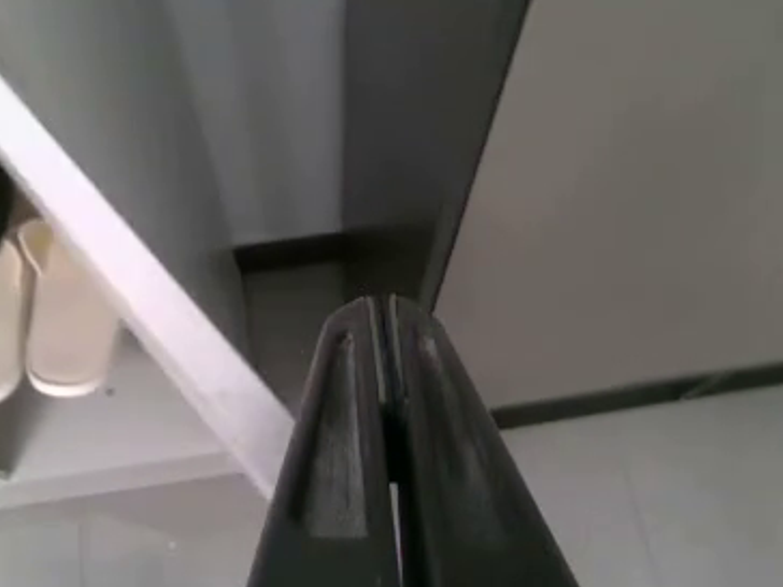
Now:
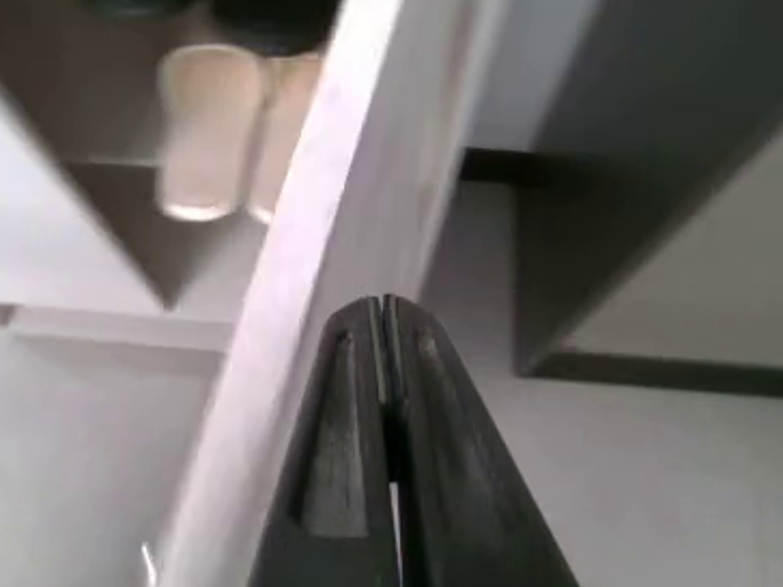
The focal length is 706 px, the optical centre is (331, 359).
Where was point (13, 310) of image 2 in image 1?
out of view
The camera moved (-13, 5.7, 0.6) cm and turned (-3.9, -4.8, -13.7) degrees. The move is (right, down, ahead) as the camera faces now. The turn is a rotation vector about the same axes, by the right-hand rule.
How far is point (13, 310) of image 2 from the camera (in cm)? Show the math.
In image 1: out of view, so can't triangulate
Estimated depth ≈ 105.0 cm
